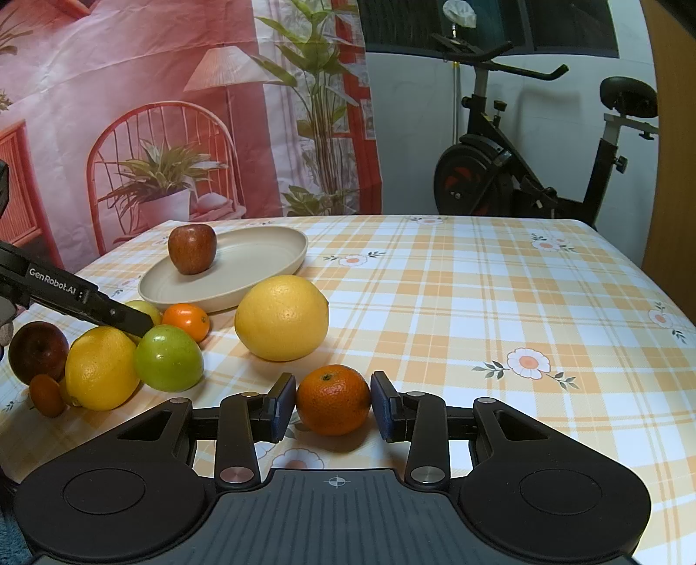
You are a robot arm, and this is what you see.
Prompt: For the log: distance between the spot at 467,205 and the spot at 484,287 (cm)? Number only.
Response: 117.7

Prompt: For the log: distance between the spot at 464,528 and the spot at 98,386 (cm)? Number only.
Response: 21.9

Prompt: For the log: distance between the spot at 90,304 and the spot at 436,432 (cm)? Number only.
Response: 20.6

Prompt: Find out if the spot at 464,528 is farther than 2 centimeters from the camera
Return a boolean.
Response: true

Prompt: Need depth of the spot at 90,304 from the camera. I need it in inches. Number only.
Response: 6.6

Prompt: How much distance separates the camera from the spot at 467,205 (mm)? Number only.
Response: 1277

